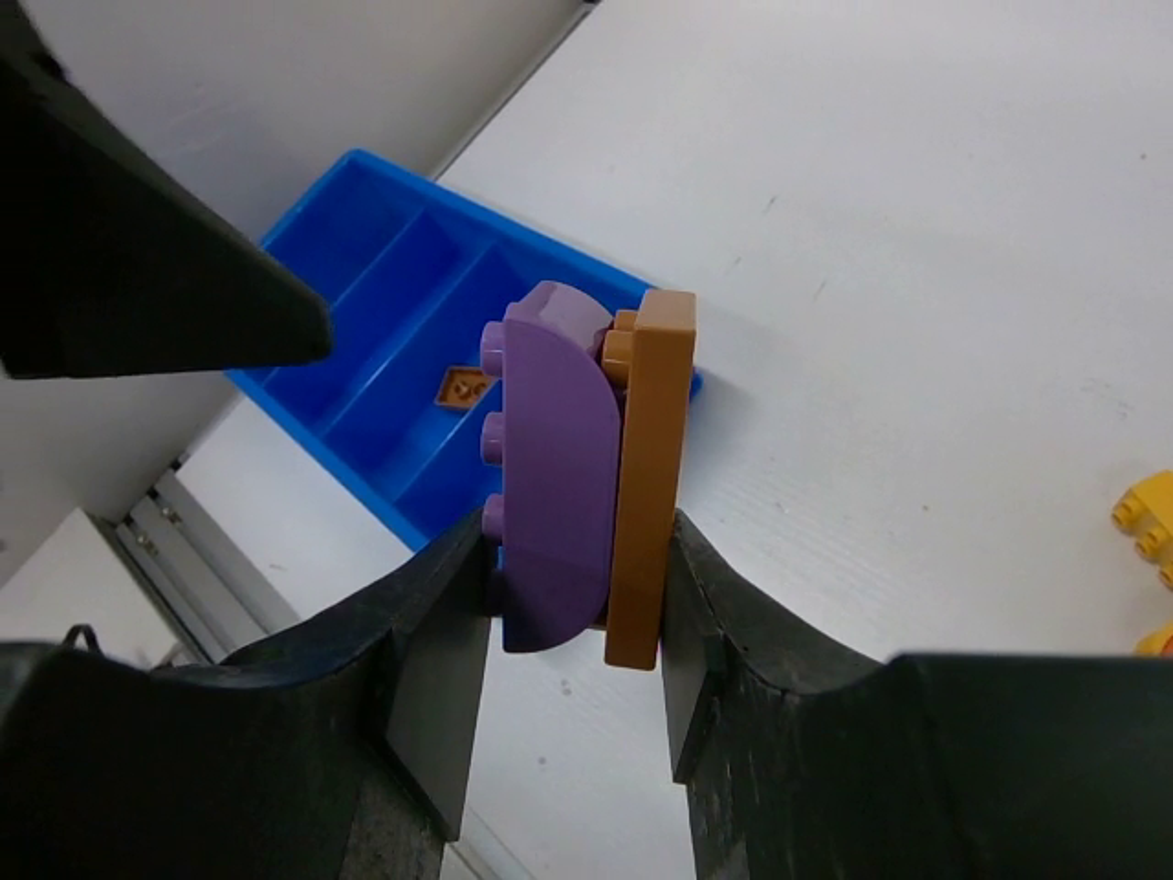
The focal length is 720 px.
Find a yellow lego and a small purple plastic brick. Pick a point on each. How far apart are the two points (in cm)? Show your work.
Yellow lego: at (1142, 514), depth: about 33.4 cm
Small purple plastic brick: at (556, 435), depth: about 11.8 cm
Offset across the image: about 26.4 cm
Depth offset = 33.4 - 11.8 = 21.6 cm
Total distance = sqrt(offset across the image^2 + depth offset^2) = sqrt(26.4^2 + 21.6^2) = 34.1 cm
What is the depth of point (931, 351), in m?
0.429
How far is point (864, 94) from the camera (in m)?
0.538
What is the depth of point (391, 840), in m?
0.080
